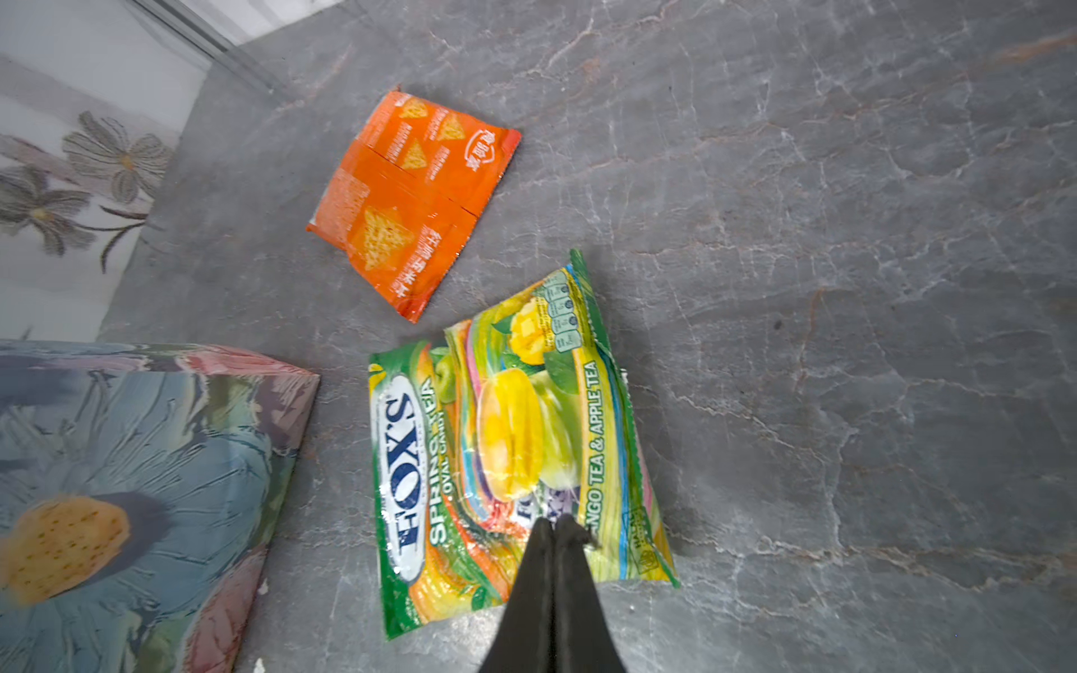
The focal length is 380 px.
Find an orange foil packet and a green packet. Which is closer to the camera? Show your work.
Orange foil packet: pixel (424, 164), depth ≈ 26.0 cm
Green packet: pixel (502, 426), depth ≈ 16.6 cm
Comparison: 16.6 < 26.0
Answer: green packet
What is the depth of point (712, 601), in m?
0.15
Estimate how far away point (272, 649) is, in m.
0.24
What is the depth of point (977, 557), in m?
0.12
